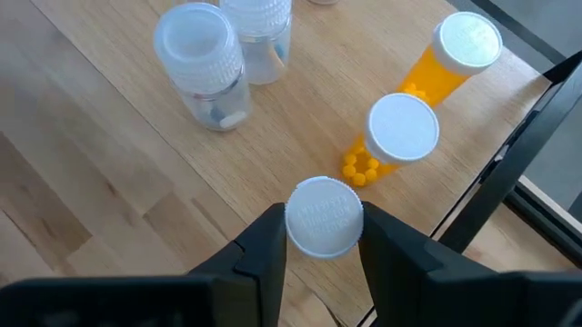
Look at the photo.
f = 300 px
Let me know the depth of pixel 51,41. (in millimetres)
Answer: 327 mm
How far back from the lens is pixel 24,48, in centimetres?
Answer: 32.3 cm
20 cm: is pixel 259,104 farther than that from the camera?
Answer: nope
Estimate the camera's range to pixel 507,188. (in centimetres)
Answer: 14.6 cm
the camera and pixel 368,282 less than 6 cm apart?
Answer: nope
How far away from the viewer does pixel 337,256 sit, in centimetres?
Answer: 9.1 cm
